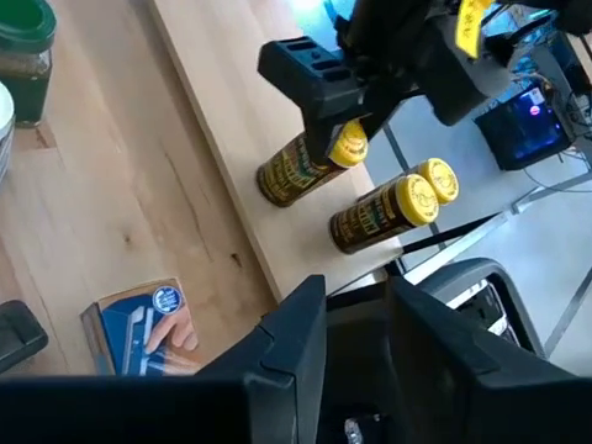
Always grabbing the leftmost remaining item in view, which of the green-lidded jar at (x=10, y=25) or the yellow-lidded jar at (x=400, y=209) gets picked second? the yellow-lidded jar
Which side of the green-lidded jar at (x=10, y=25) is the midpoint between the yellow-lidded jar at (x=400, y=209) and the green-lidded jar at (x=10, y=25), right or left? right
